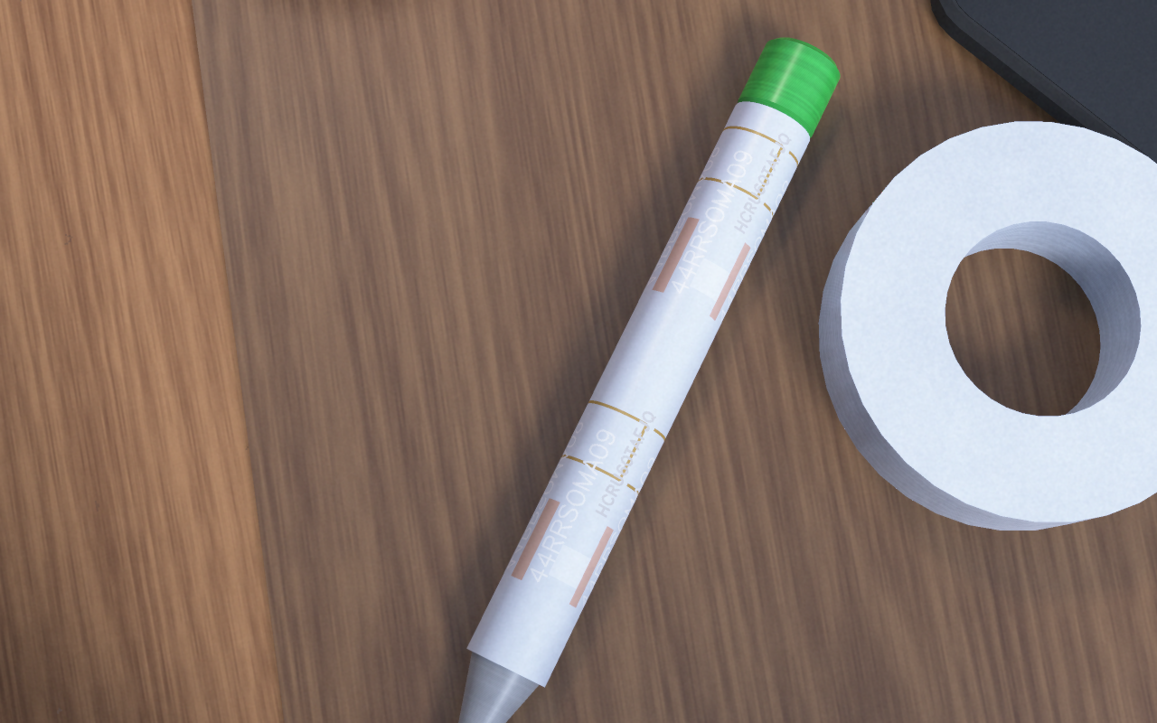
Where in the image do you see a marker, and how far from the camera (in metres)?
(646, 380), 0.284 metres

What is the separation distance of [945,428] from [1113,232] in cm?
4.3

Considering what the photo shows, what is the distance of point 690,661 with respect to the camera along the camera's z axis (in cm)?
29.1

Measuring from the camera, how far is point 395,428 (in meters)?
0.294

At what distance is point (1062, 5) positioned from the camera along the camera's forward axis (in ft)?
0.998

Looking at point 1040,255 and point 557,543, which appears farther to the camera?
point 1040,255

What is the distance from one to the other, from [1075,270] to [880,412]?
0.162 feet

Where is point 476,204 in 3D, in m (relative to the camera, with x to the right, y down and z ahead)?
(-0.017, -0.027, 0.302)

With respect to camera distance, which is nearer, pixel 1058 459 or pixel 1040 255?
pixel 1058 459

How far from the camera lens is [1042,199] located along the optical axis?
0.287 m

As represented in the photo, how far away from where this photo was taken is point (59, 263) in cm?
29.7

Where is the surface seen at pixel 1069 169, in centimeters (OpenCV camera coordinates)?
(8.0, -3.1, 28.8)

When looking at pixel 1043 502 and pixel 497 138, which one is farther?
pixel 497 138

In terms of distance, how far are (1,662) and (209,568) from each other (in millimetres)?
36

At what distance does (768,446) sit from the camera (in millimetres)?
297

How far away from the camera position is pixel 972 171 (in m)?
0.287

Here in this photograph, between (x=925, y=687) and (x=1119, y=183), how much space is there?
8.9cm

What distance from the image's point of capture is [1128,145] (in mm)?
301
